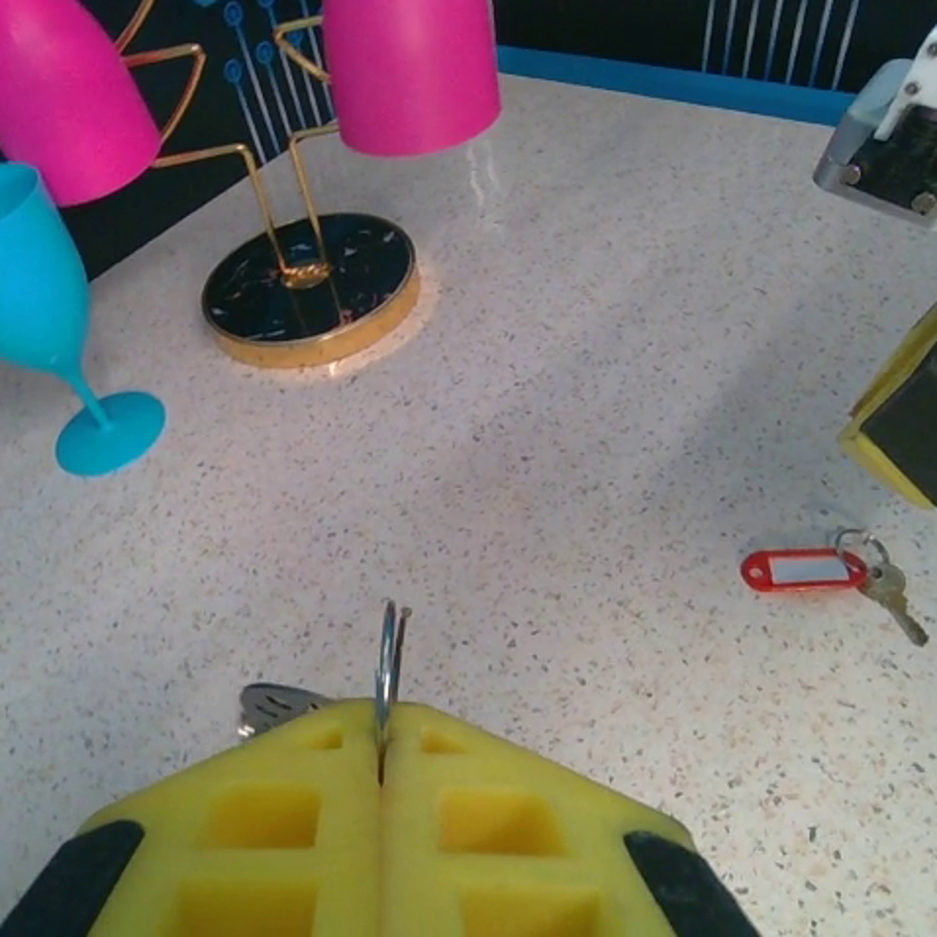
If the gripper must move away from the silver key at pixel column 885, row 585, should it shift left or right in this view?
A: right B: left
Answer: B
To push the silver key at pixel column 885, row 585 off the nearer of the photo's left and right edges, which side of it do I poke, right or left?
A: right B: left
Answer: B
